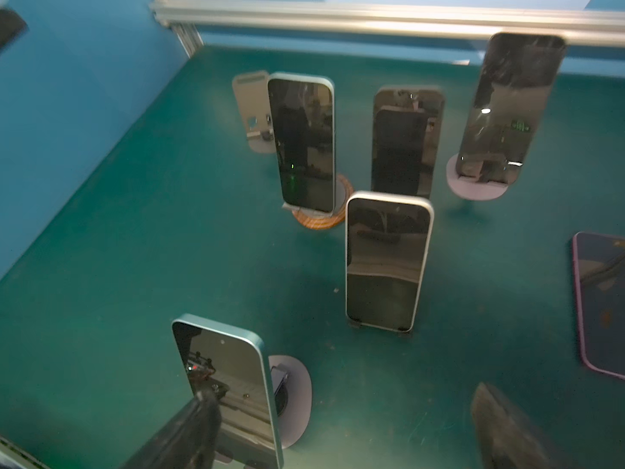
Tell me whether the jaws would still fall short of the phone stand at pixel <471, 190> once pushed 640 millimeters along their axis. Reply YES or NO.
NO.
How far must the arm move sideways so the gripper is aligned with the phone stand at pixel <471, 190>? Answer in mm.
185 right
hand lined up w/ the silver-edged phone at pixel <302, 95> to within 30 millimeters? Reply YES or NO.
NO.
